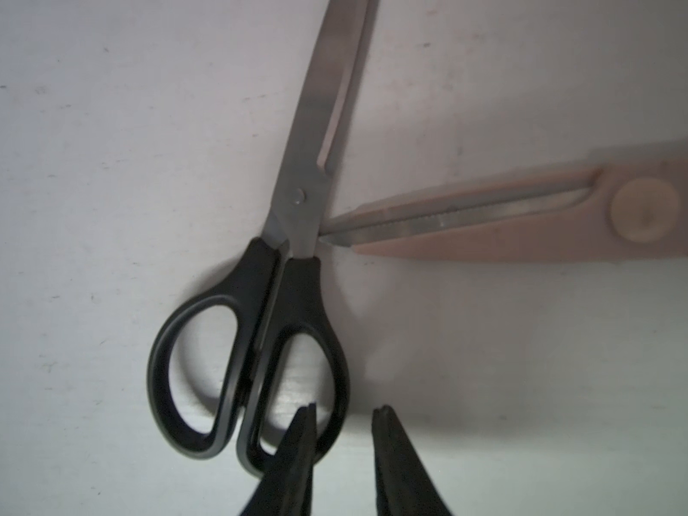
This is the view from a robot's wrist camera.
From the camera's viewpoint, the closer of the point at (198, 469) and the pinkish scissors @ (507, 223) is the pinkish scissors @ (507, 223).
The point at (8, 290) has a depth from the camera of 107 mm.
The black-handled scissors @ (276, 313) lies at roughly 93 mm from the camera.
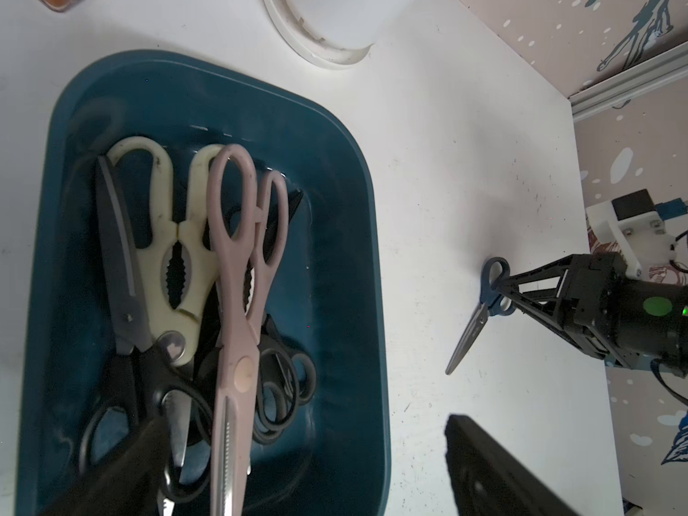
From the camera's viewpoint, the closer of the point at (168, 183) and the storage box @ (367, 253) is the point at (168, 183).
The point at (10, 501) has a depth from the camera of 125 mm.
The point at (464, 174) lies at roughly 405 mm from the camera.
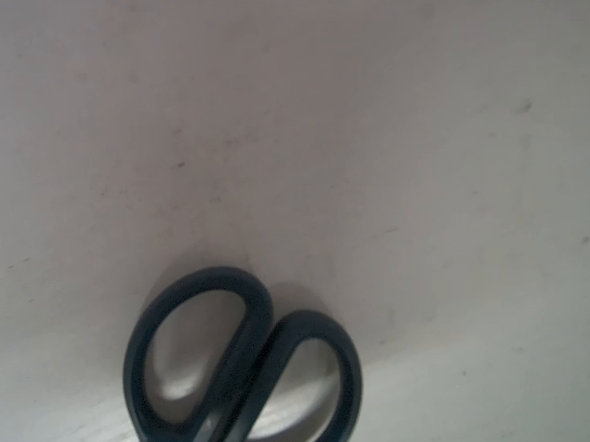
From the camera's viewpoint, the closer of the point at (508, 225) and the point at (65, 40) is the point at (65, 40).
The point at (382, 182) has a depth from the camera of 111 mm.
The dark-blue scissors @ (243, 356) lies at roughly 103 mm from the camera.
